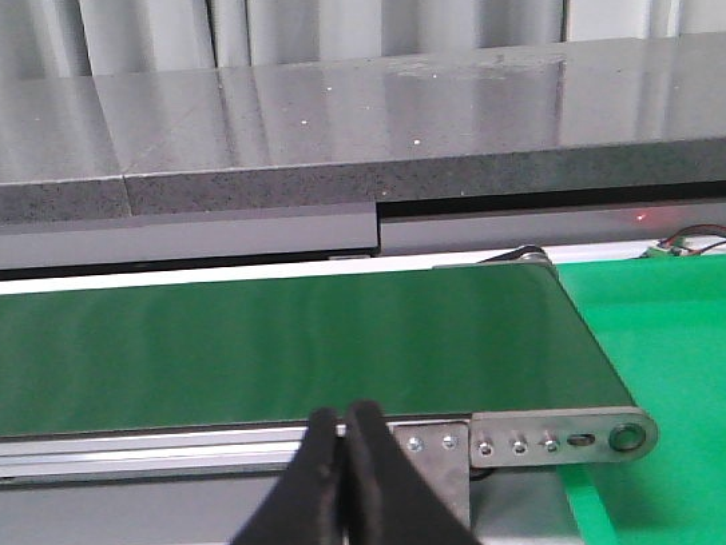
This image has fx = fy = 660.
**Question:** what is distance of point column 16, row 541 to the camera
**Answer:** 0.330 metres.

**Question:** Out of point column 524, row 317 and point column 591, row 501, which is closer in?
**Answer:** Point column 591, row 501.

**Question:** which is deeper point column 100, row 32 or point column 484, row 227
**Answer:** Point column 100, row 32.

